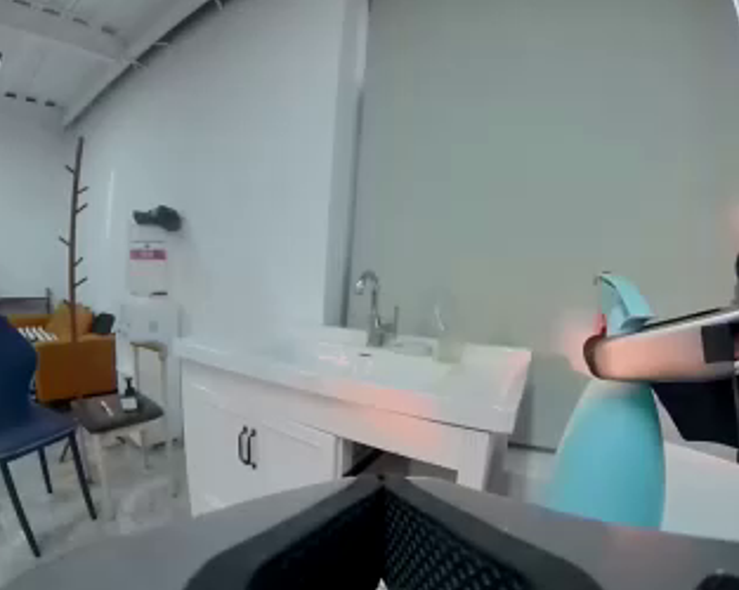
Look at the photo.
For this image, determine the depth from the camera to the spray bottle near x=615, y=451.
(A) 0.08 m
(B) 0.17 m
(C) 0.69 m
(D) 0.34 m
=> B
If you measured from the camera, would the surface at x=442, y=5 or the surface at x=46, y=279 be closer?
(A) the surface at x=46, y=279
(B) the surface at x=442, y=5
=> B
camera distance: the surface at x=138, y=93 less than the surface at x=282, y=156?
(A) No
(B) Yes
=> A
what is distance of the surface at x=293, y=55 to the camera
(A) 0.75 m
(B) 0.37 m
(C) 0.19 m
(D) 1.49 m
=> D
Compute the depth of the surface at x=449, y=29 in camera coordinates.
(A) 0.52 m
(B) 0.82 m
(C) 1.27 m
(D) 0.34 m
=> C
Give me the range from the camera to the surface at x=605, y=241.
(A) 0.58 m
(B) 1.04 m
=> B
